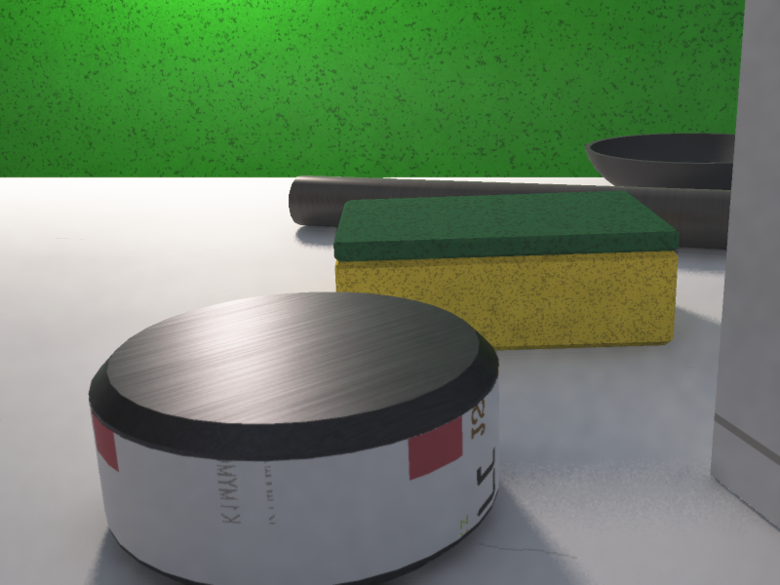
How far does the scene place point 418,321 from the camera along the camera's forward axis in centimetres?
20.3

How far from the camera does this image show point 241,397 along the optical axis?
0.17 m

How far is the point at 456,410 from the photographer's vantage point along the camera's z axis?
6.51 inches

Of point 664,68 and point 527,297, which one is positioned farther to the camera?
point 664,68

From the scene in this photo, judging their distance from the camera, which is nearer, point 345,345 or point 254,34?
point 345,345

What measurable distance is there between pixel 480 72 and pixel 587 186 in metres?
0.44

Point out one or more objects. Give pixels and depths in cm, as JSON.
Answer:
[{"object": "sponge", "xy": [521, 264], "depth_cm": 27.2}]

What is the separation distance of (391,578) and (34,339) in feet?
0.62

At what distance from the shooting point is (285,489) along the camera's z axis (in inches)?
6.05

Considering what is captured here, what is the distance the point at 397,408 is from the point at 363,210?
16.3 centimetres

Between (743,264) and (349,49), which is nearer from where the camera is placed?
(743,264)

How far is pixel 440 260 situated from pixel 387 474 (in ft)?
0.40

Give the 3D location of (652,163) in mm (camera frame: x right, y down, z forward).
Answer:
(129, -63, 443)

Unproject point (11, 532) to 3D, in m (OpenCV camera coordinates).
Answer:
(-0.079, 0.050, 0.190)

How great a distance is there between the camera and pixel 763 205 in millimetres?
173

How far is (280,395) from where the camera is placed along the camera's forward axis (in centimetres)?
16.6

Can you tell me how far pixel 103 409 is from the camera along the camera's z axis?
0.17 m

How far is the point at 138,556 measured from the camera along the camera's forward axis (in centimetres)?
17.0
